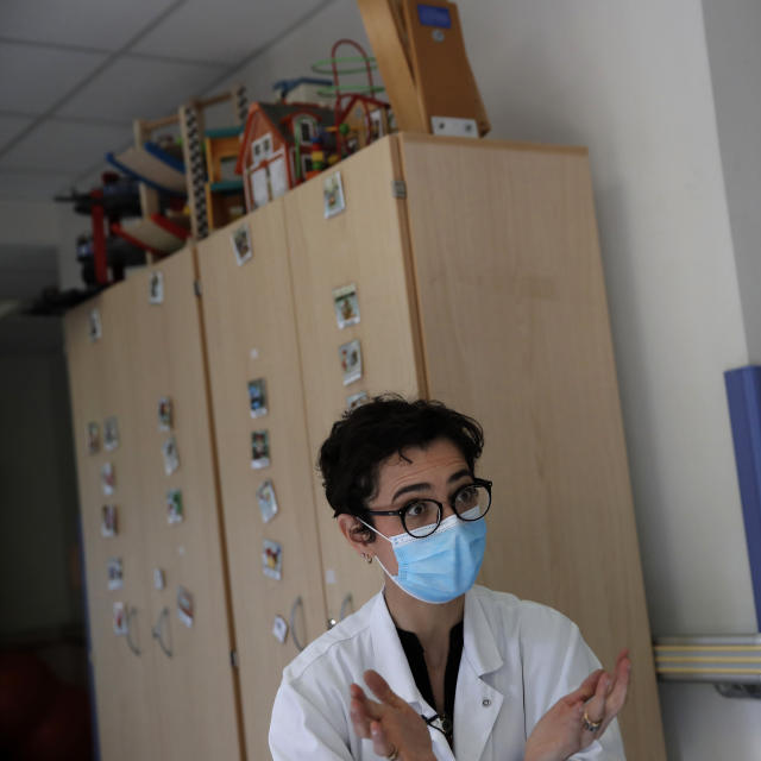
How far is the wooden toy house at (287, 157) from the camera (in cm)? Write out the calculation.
Edges: (256, 101), (256, 208)
Actual size ~ 28.0 cm
Size in pixels = 208 - 101 = 107 px
Focal length ~ 1170 px
Depth = focal length * actual size / size in pixels = 1170 * 28.0 / 107 = 306.2 cm
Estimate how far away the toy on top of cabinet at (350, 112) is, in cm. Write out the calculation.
Edges: (351, 39), (326, 166)
Actual size ~ 33.5 cm
Size in pixels = sqrt((351 - 326)**2 + (166 - 39)**2) = 129 px
Depth = focal length * actual size / size in pixels = 1170 * 33.5 / 129 = 303.8 cm
